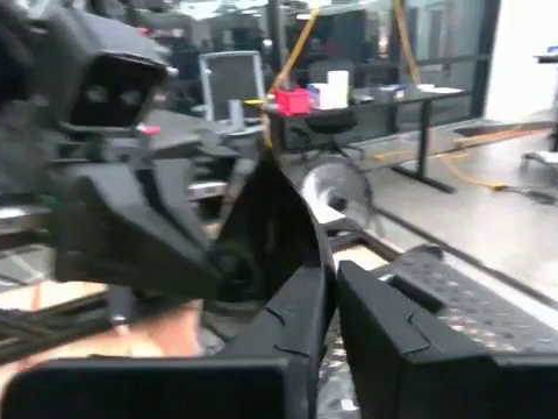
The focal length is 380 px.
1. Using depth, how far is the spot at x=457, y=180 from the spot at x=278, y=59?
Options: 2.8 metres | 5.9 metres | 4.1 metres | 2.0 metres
2.0 metres
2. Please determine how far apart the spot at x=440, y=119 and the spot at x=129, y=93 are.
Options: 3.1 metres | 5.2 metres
5.2 metres
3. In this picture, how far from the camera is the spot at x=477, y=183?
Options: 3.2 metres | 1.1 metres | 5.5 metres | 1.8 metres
3.2 metres
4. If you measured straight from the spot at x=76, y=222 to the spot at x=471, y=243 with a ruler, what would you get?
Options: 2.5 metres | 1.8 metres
2.5 metres
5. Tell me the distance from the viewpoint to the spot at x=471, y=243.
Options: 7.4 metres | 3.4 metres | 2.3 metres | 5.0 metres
2.3 metres
